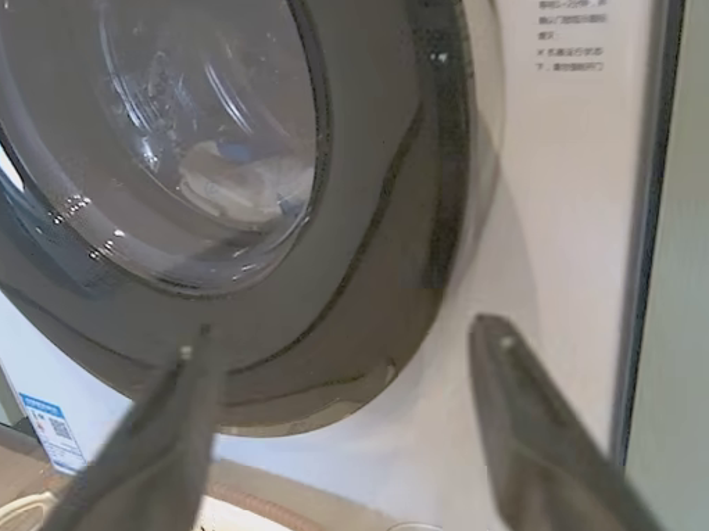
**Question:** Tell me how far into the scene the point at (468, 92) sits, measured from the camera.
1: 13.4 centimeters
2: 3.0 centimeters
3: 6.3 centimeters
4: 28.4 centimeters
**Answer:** 4

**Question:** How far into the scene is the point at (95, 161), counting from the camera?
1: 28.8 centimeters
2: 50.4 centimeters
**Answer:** 2

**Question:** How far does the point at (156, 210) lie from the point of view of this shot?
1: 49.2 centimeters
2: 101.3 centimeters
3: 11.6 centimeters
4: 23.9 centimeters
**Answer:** 1

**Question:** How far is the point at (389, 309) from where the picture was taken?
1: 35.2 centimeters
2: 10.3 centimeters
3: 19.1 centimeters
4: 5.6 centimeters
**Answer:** 1

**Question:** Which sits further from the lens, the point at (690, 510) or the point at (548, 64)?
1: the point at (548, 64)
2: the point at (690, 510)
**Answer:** 2

